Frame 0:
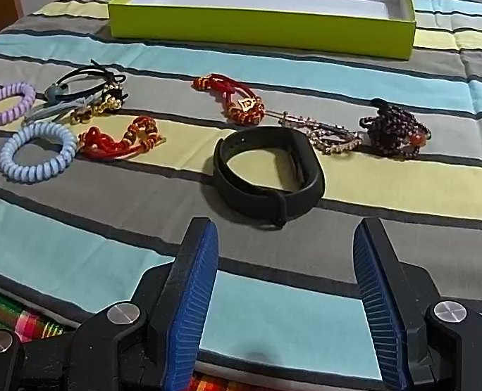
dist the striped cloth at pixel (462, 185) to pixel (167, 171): 166 millimetres
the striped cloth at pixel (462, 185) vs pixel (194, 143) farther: pixel (194, 143)
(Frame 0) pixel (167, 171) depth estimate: 243 millimetres
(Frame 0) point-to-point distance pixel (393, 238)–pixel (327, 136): 87 millimetres
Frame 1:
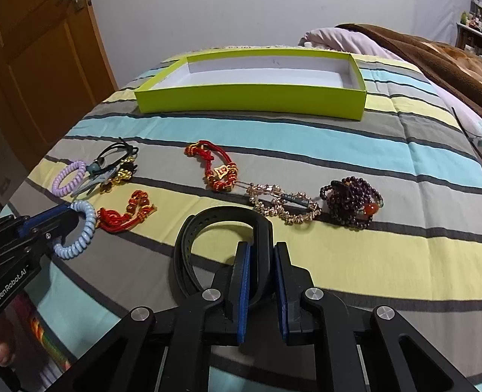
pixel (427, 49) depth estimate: 420 millimetres
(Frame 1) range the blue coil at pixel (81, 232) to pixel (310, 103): 247 millimetres
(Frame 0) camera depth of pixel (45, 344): 81 millimetres
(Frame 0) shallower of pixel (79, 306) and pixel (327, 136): pixel (79, 306)
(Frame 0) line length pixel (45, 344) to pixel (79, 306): 102 millimetres
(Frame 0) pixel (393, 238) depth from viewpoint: 198 millimetres
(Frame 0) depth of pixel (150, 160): 252 millimetres
